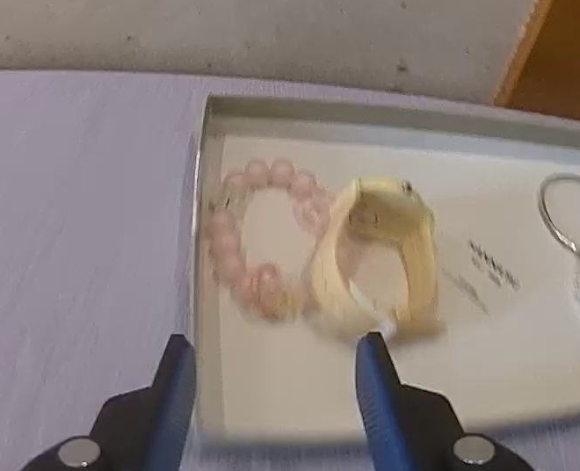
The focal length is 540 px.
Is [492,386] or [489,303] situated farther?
[489,303]

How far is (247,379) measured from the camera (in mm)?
218

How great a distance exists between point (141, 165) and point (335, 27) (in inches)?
6.49

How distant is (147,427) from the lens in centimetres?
8.4

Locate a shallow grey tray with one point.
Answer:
(460,419)

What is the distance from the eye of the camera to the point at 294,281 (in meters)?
0.249

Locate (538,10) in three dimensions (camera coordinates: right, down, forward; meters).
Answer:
(0.178, -0.159, 0.332)

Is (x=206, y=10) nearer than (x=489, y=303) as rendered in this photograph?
No

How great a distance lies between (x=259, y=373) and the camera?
0.725 feet

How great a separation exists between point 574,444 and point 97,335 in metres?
0.224

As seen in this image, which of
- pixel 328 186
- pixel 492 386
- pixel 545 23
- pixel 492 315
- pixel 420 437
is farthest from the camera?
pixel 545 23

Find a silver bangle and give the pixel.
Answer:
[574, 204]

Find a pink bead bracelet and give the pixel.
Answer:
(253, 235)

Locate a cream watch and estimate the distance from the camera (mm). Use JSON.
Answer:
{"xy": [380, 261], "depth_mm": 268}

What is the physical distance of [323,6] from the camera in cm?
33.7

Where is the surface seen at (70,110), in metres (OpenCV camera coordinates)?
(-0.135, -0.077, 0.309)

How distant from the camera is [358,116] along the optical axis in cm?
31.1

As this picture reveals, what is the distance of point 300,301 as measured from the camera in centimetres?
24.1

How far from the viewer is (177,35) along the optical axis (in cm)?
34.6

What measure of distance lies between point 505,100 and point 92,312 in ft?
1.091

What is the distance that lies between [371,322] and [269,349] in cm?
4.5
